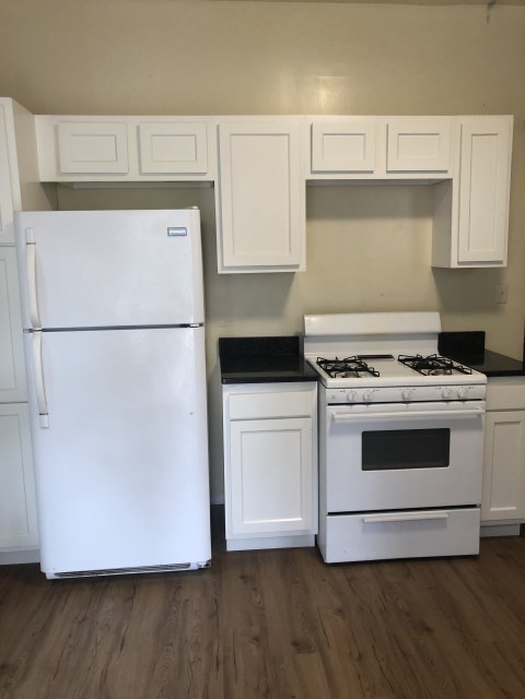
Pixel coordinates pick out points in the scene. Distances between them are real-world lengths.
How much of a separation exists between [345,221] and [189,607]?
6.72 ft

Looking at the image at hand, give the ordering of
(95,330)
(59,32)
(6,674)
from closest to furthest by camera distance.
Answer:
1. (6,674)
2. (95,330)
3. (59,32)

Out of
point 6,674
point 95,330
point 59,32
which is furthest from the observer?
point 59,32

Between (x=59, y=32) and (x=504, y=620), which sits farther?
(x=59, y=32)

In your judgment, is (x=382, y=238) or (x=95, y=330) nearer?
(x=95, y=330)

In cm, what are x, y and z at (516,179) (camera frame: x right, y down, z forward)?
(137, -91, 320)

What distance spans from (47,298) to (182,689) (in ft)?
5.06

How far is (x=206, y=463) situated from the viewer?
2.63 metres

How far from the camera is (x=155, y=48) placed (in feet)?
9.77

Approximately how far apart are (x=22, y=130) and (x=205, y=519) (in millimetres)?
1869

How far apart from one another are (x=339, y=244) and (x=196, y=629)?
201cm

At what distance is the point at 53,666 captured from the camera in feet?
7.00

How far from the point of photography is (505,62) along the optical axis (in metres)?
3.12

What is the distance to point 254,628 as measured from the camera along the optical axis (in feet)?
7.61

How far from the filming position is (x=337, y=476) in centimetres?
267

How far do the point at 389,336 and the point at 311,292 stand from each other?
489mm

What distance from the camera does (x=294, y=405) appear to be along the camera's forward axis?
9.00 feet

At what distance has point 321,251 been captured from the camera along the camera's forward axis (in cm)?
321

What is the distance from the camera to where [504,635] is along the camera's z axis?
2.25m

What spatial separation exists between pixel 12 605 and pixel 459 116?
303 cm

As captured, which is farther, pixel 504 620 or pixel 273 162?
pixel 273 162

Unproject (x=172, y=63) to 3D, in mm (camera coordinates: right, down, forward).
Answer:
(-454, -1439, 2994)

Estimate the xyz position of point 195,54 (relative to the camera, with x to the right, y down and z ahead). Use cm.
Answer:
(-34, -149, 299)
